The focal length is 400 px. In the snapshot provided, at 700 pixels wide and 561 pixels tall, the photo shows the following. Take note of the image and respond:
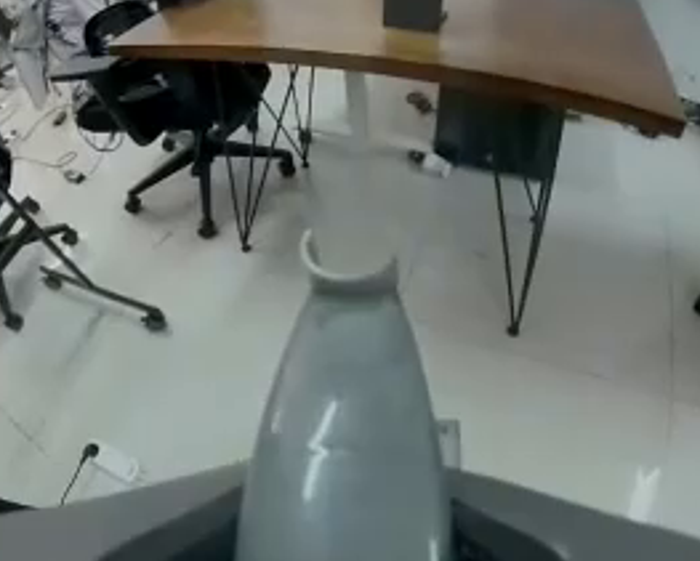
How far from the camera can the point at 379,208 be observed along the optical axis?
137.1 centimetres

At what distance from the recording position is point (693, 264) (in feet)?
3.755

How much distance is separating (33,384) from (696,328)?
208.2 centimetres

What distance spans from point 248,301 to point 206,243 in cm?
30.5

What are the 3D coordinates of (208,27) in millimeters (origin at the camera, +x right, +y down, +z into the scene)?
(-264, -469, 643)

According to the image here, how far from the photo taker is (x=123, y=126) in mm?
1024

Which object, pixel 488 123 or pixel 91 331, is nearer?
pixel 91 331

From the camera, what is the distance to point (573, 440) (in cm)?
90.6

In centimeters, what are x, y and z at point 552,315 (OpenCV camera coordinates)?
(58.7, 10.5, 109.9)

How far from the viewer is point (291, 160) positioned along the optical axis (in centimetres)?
147.6

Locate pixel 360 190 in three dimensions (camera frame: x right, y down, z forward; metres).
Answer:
(0.039, -0.327, 1.428)

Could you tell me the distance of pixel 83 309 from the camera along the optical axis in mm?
1214

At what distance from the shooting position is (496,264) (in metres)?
1.211

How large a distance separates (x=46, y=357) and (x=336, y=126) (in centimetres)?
142.5

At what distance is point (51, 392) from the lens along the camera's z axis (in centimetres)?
105.5

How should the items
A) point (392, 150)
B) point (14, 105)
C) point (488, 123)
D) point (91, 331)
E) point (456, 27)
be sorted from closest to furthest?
1. point (456, 27)
2. point (91, 331)
3. point (488, 123)
4. point (392, 150)
5. point (14, 105)

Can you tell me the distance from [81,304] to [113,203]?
48.4 cm

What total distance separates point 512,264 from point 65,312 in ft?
4.903

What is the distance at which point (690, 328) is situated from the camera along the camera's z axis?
102.4 centimetres

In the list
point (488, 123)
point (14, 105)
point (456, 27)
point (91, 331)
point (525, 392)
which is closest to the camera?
point (456, 27)

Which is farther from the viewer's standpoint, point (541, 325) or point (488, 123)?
point (488, 123)

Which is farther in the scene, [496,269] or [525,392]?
[496,269]

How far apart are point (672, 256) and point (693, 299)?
0.173 m
